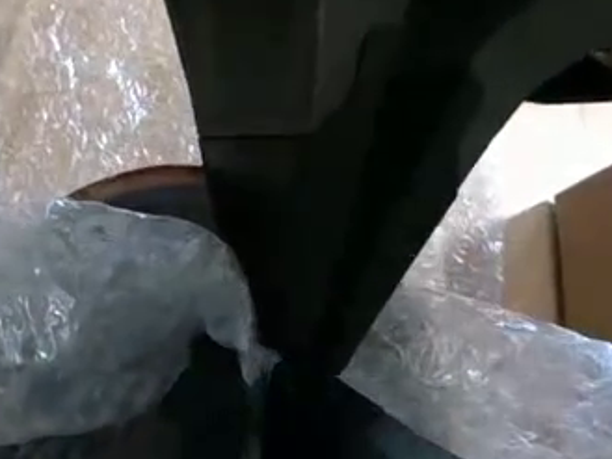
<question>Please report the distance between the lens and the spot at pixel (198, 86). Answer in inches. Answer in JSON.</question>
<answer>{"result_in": 2.8}</answer>
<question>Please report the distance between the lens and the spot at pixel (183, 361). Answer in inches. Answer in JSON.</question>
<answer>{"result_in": 3.7}</answer>
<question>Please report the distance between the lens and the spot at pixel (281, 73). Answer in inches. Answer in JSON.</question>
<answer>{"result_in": 2.4}</answer>
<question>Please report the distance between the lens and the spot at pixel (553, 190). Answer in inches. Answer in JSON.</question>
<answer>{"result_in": 11.8}</answer>
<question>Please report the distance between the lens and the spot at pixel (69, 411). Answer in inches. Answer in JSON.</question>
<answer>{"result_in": 3.7}</answer>
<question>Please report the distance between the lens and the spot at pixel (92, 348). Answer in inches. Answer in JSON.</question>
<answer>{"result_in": 3.7}</answer>
